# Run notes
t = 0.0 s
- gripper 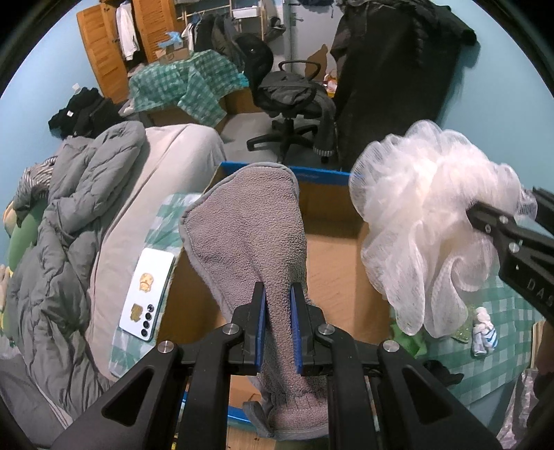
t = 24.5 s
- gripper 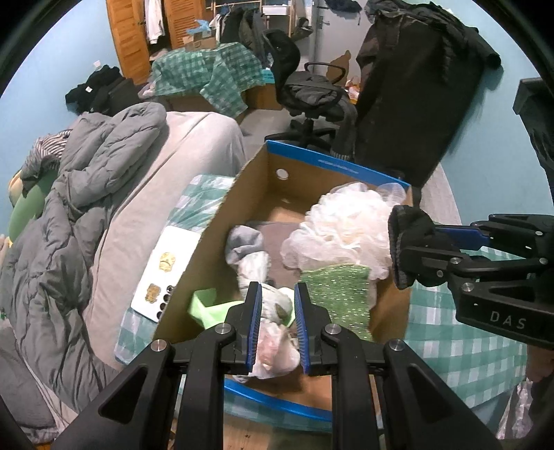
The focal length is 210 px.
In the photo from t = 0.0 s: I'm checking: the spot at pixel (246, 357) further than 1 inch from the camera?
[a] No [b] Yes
[b] Yes
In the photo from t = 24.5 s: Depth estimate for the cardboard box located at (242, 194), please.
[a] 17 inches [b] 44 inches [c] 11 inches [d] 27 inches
[c] 11 inches
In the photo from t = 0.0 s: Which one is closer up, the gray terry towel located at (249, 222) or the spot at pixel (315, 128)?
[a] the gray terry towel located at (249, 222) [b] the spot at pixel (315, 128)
[a] the gray terry towel located at (249, 222)
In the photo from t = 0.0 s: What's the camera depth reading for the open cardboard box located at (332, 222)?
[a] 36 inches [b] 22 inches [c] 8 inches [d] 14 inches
[d] 14 inches
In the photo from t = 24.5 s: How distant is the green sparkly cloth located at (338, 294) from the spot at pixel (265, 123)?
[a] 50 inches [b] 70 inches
[b] 70 inches
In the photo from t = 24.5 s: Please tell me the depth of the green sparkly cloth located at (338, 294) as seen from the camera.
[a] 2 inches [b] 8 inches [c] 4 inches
[b] 8 inches
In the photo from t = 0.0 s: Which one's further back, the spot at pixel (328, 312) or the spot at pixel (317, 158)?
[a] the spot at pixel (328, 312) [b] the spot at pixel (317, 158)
[b] the spot at pixel (317, 158)
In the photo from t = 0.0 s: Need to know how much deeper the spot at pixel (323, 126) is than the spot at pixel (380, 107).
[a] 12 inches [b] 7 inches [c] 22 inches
[a] 12 inches
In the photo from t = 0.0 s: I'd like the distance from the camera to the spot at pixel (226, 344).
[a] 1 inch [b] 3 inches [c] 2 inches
[b] 3 inches
